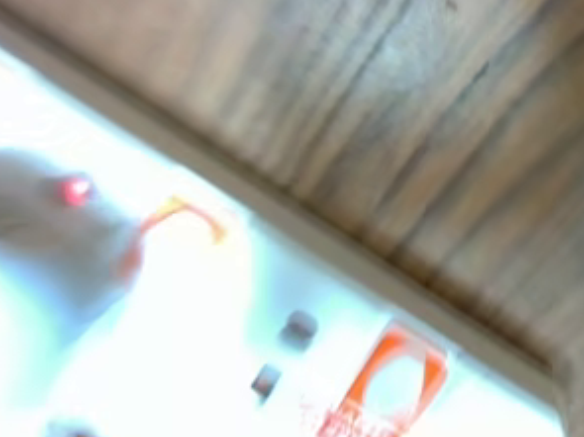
Q1. From where this photo was taken, how far away is the spot at (x=527, y=267) (centimetres)?
A1. About 13.9 cm

Q2. What depth would a depth sensor at the camera report for the spot at (x=258, y=153) (centimetres)?
A2. About 15.1 cm

Q3. is the spot at (x=486, y=291) further away than 8 cm from cam
A3. Yes

Q4. How far is the spot at (x=88, y=200) from me, looking through this camera (centimetres)?
A4. About 14.0 cm

Q5. Can you see whether the spot at (x=82, y=323) or the spot at (x=495, y=301) is farther from the camera?
A5. The spot at (x=495, y=301)

